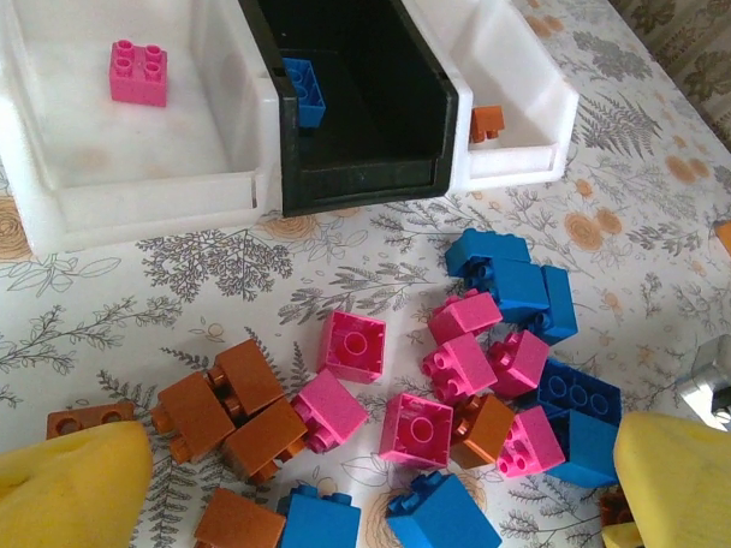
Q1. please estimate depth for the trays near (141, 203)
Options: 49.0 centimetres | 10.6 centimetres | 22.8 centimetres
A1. 22.8 centimetres

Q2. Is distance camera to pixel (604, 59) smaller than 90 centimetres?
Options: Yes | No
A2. Yes

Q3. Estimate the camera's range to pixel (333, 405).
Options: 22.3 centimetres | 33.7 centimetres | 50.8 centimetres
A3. 22.3 centimetres

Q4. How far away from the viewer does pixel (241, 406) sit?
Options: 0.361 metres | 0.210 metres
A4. 0.210 metres

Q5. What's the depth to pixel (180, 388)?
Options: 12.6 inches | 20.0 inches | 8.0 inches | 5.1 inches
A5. 8.0 inches

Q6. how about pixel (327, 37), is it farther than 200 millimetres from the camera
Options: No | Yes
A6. Yes

